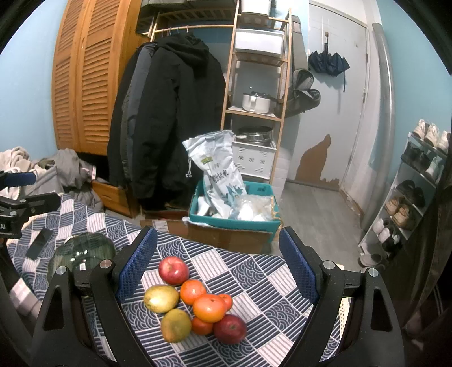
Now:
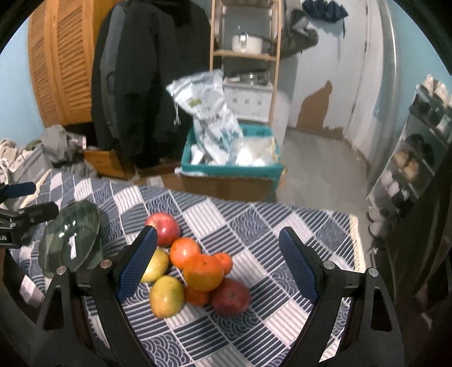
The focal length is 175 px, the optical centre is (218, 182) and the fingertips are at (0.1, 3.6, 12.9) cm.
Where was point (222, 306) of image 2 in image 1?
[224, 334]
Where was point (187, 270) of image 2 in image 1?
[194, 304]
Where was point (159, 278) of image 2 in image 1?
[170, 310]
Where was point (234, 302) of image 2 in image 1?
[234, 332]
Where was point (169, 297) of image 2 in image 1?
[178, 325]
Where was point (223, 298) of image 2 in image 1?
[225, 328]
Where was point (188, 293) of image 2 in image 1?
[194, 324]
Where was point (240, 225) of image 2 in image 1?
[240, 272]
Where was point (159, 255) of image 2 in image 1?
[172, 292]
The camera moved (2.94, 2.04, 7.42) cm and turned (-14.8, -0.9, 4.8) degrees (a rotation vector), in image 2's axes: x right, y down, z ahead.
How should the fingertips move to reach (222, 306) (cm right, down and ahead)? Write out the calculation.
Match in image 1: (224, 334)
Lens distortion: too large to triangulate
Depth by eye ~ 22.6 cm
Right of the camera ~ 0.6 cm
Down from the camera ~ 19.6 cm
From the fingertips = (right, down, depth) - fingertips = (0.6, 19.6, 22.6) - (0.1, 3.6, 12.9) = (0.5, 16.0, 9.7) cm
Between the fingers? no
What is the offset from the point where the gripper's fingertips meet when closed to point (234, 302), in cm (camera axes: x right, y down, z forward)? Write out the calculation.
Match in image 1: (234, 332)
Lens distortion: too large to triangulate
Depth by eye ~ 22.6 cm
Right of the camera ~ 2.4 cm
Down from the camera ~ 18.7 cm
From the fingertips = (right, down, depth) - fingertips = (2.4, 18.7, 22.6) - (0.1, 3.6, 12.9) = (2.3, 15.1, 9.7) cm
Between the fingers? no
